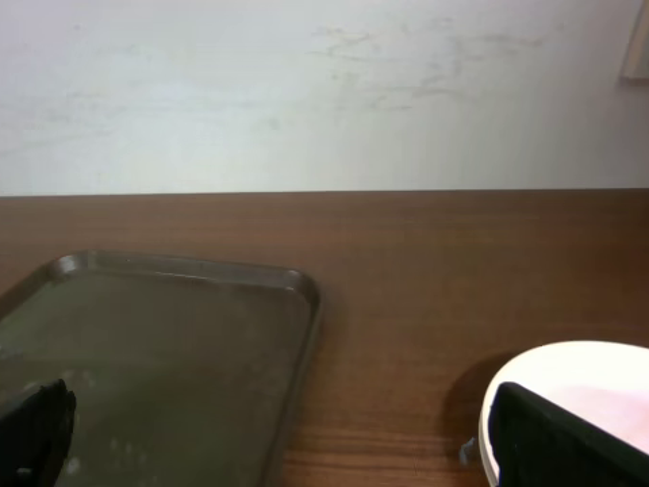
### Tell me how far into the scene the pale wall seen at (257, 94) sits, measured from the camera. Use metres.
0.563

### What's the distance between the pale wall seen at (257, 94) and the spot at pixel (133, 236), in metres?
0.241

### Out of the spot at pixel (181, 30) and the spot at pixel (281, 430), which is closer in?
spot at pixel (281, 430)

### Next, the distance between the spot at pixel (181, 30) and the spot at pixel (500, 437). Use metres.
0.566

### Is the spot at pixel (133, 236) out past 1 m from the camera? Answer yes or no.
no

### depth of the spot at pixel (500, 437)
Use metres.
0.095

### Estimate the camera's range to the spot at pixel (425, 202). Use metres.
0.595

